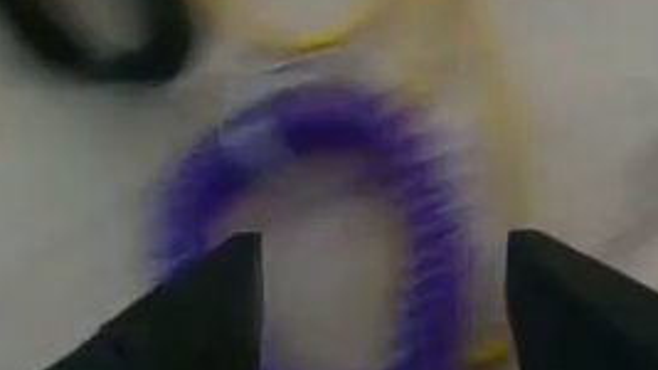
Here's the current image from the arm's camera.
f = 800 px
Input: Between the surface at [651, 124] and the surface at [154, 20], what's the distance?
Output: about 8 centimeters
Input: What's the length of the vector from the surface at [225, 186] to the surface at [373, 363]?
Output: about 4 centimeters
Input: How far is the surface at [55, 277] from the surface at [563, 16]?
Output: about 9 centimeters
